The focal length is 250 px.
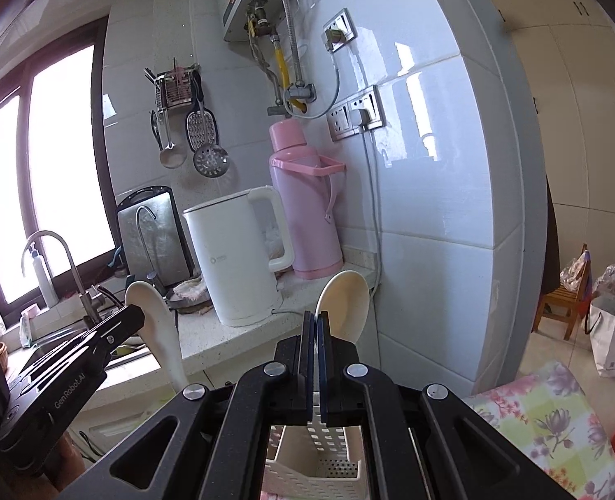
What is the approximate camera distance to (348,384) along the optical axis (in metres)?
0.073

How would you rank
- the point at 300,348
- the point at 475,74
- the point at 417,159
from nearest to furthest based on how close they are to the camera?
the point at 300,348 < the point at 475,74 < the point at 417,159

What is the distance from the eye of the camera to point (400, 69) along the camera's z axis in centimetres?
34.4

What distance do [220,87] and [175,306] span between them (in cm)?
70.0

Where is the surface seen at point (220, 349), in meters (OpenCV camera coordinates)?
(-0.167, 0.188, 0.441)

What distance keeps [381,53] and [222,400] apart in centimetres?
53.6

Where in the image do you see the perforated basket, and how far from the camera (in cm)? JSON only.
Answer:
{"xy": [313, 475], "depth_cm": 22.2}

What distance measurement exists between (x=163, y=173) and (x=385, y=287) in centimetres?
86.3

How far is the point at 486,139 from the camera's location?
0.275 metres

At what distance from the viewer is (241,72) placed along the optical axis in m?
0.711

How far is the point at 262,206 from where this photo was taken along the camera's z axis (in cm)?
51.5

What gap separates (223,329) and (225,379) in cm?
11.8

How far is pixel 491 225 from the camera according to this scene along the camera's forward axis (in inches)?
12.30

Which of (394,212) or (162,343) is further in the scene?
(394,212)

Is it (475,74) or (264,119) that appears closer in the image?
(475,74)

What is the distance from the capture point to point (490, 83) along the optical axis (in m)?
0.283

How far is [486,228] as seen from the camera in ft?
1.056

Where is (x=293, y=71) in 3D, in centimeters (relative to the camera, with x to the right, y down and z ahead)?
(-4.2, -48.6, 56.8)
